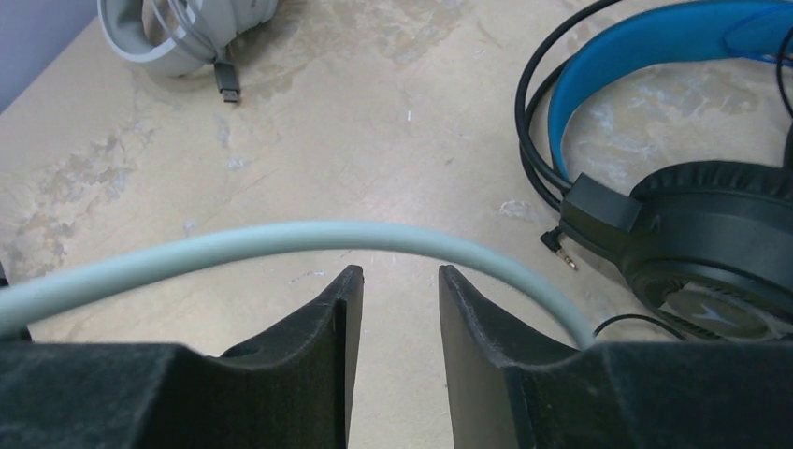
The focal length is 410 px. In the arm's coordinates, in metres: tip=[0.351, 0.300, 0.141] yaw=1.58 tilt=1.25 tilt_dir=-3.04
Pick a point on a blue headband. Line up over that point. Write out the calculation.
Blue headband: at (655, 37)
Spot straight below the gripper: (459, 318)
Error right in the image ≈ 0.136 m
Error up in the image ≈ 0.161 m
Image right, in the arm's axes = (cos(yaw), sin(yaw)) = (cos(1.58), sin(1.58)) = (-0.009, 1.000)
Image up, in the arm's axes = (-sin(yaw), cos(yaw)) = (-1.000, -0.009)
Move = error right · image right + error up · image up = 0.136 · (-0.009, 1.000) + 0.161 · (-1.000, -0.009) = (-0.162, 0.135) m
New position = tip + move = (0.351, 0.300) + (-0.162, 0.135) = (0.189, 0.435) m
Length of the move = √((-0.162)² + 0.135²) = 0.211 m
Already lined up (within 0.02 m)? 0.211 ≥ 0.02, so no
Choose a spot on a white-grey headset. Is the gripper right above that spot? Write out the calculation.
White-grey headset: at (180, 32)
Spot straight below the gripper: (459, 318)
Error right in the image ≈ -0.217 m
Error up in the image ≈ 0.243 m
Image right, in the arm's axes = (cos(yaw), sin(yaw)) = (cos(1.58), sin(1.58)) = (-0.009, 1.000)
Image up, in the arm's axes = (-sin(yaw), cos(yaw)) = (-1.000, -0.009)
Move = error right · image right + error up · image up = -0.217 · (-0.009, 1.000) + 0.243 · (-1.000, -0.009) = (-0.241, -0.219) m
New position = tip + move = (0.351, 0.300) + (-0.241, -0.219) = (0.110, 0.081) m
Length of the move = √((-0.241)² + (-0.219)²) = 0.326 m
Lined up (within 0.02 m)? 0.326 ≥ 0.02, so no
